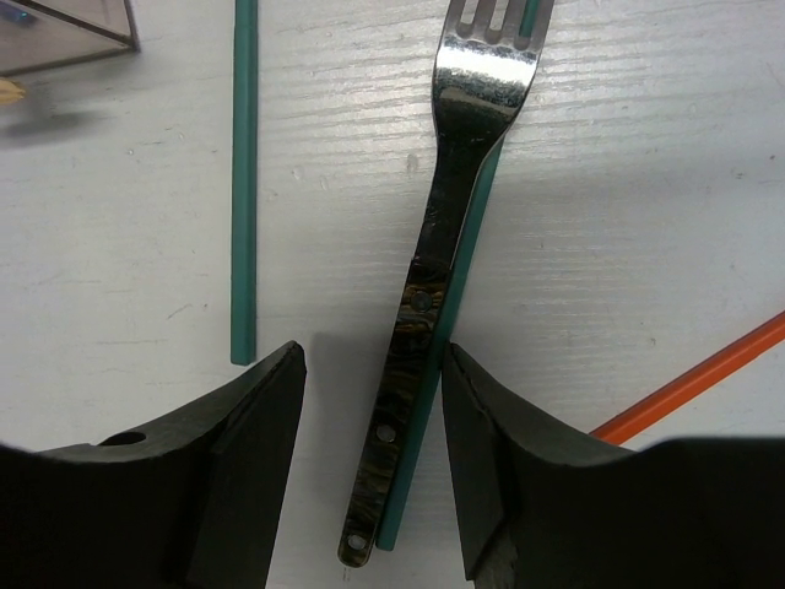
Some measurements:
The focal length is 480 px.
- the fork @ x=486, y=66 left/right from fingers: right: 3.0 centimetres
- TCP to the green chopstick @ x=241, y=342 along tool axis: 0.9 centimetres
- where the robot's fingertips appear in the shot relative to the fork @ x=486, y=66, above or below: below
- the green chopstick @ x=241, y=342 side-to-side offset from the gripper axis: left: 4.4 centimetres
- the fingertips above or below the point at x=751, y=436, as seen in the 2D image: above
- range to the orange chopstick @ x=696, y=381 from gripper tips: 9.8 centimetres
